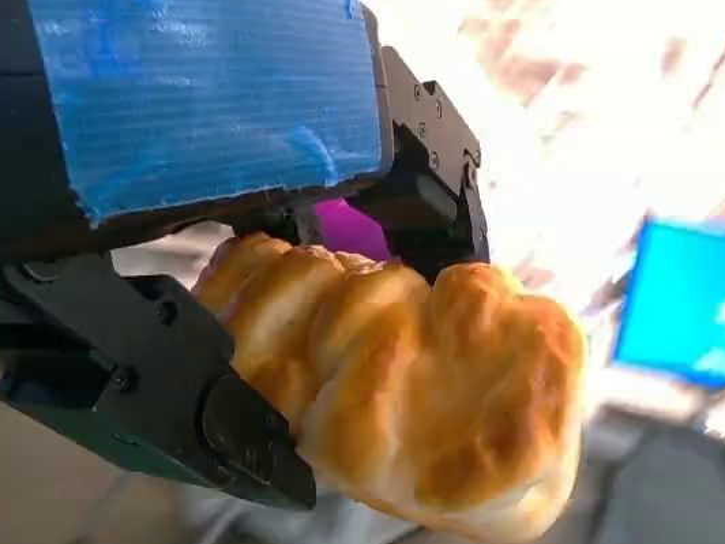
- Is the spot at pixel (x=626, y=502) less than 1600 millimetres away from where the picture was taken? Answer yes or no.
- Yes
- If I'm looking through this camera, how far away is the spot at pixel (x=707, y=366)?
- Around 1101 millimetres.
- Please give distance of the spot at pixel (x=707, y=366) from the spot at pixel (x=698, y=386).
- About 53 millimetres, straight-line.
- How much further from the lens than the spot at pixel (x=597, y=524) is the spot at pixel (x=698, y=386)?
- Around 154 millimetres deeper.
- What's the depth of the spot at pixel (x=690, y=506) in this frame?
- Estimated at 868 millimetres.
